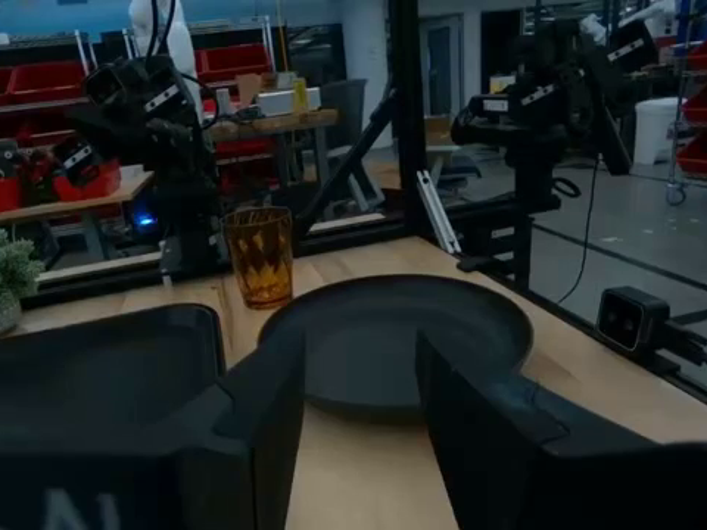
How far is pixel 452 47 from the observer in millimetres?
4840

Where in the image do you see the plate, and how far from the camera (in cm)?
(396, 339), 48.1 cm

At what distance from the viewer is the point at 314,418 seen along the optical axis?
38.8cm

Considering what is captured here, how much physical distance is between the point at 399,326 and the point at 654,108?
4211 millimetres

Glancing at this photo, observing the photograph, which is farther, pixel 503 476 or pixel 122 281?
pixel 122 281

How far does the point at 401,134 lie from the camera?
2.561 ft

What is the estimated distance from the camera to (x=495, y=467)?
72 mm

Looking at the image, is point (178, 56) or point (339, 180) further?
point (178, 56)

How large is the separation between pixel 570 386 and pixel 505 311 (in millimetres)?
104

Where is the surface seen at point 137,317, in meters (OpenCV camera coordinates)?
(-0.260, 0.063, 0.559)

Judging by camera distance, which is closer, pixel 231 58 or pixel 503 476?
pixel 503 476

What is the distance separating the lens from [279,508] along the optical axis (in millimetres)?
74

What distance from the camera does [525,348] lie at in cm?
42.0

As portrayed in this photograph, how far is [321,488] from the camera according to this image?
31.9cm

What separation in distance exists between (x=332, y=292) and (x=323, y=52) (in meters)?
4.841

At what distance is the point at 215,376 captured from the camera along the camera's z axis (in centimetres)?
43.0

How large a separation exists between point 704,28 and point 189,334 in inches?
153.79

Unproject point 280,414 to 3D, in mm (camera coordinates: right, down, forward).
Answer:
(-11, 22, 70)
